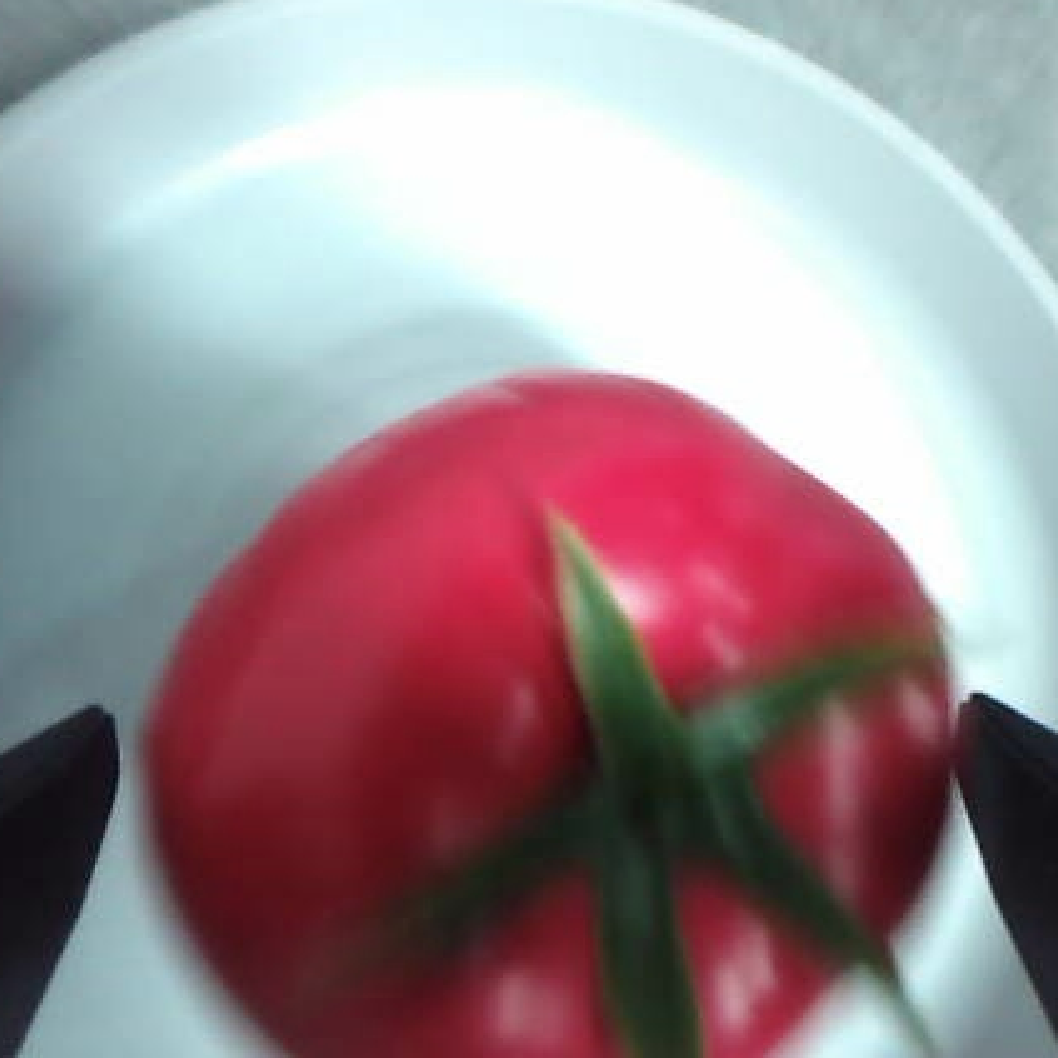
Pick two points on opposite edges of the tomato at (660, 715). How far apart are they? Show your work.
True size ≈ 7.5 cm
Edge pixels: (153, 715), (949, 715)
Size in pixels = 949 - 153 = 796 px
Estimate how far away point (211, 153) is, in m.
0.159
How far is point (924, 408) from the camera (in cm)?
17.7
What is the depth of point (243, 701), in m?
0.100
